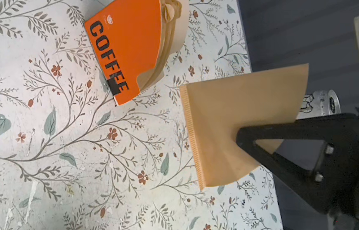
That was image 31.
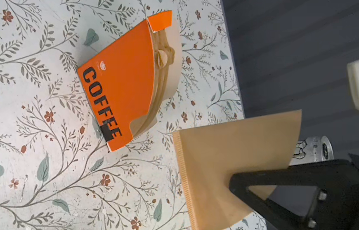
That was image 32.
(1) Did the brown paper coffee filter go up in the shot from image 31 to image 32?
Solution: no
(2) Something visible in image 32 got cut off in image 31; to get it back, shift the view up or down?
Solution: up
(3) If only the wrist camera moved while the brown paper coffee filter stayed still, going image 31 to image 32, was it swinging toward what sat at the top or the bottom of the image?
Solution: the top
